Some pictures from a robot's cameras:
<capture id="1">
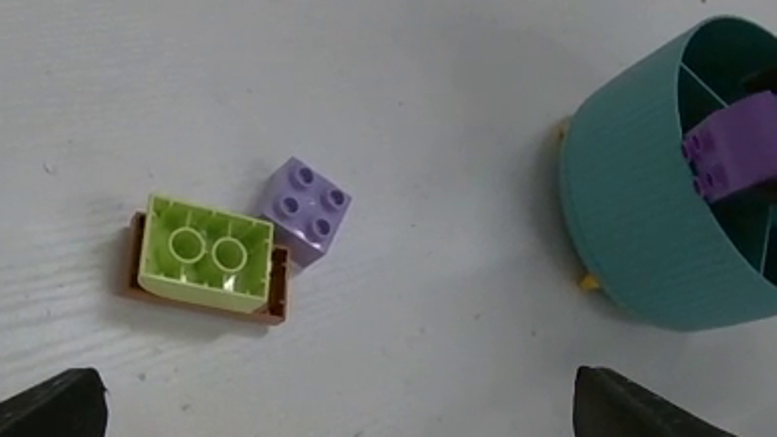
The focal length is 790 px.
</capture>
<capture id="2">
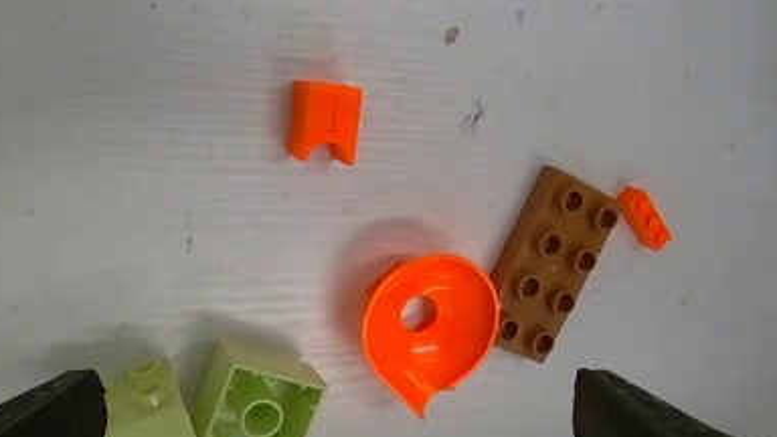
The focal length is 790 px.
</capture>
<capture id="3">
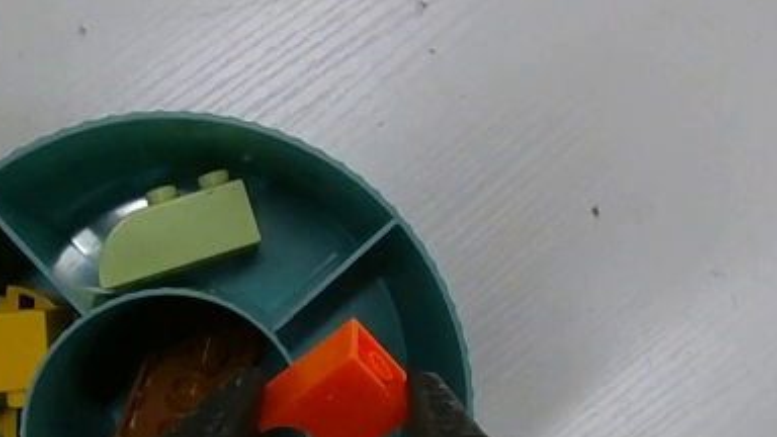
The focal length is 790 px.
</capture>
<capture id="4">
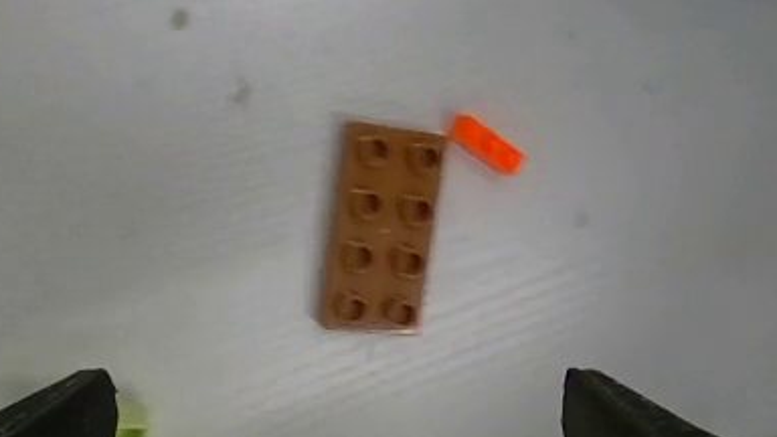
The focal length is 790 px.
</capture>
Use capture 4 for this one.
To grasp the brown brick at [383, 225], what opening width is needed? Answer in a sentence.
The breadth of the brown brick at [383, 225] is about 32 millimetres.
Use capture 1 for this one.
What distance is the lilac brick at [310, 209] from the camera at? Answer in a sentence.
The lilac brick at [310, 209] lies at roughly 327 millimetres from the camera.
